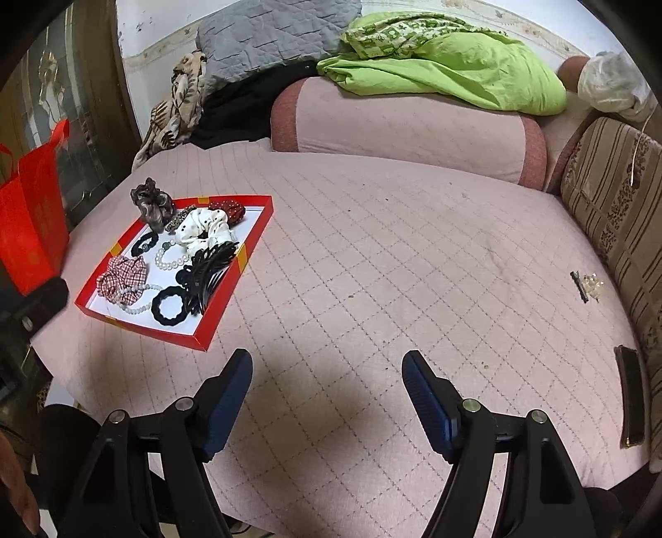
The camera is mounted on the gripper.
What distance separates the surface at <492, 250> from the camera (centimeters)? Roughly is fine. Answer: 33 centimeters
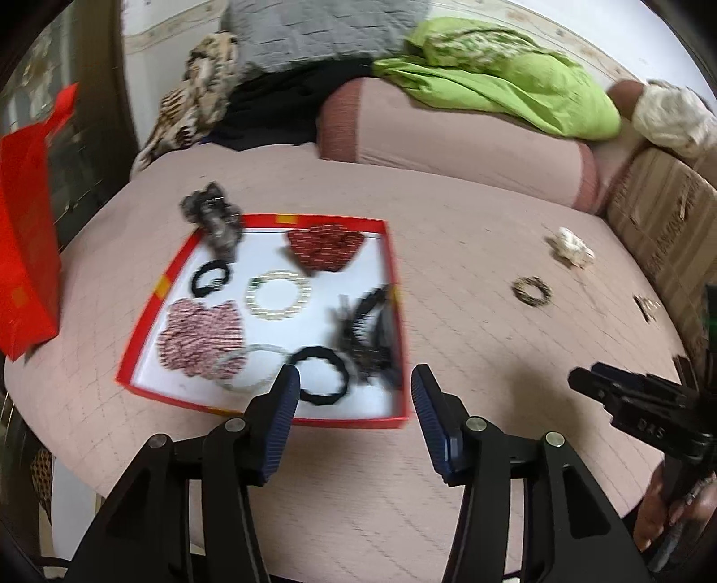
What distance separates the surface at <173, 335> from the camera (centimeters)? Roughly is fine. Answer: 21 centimeters
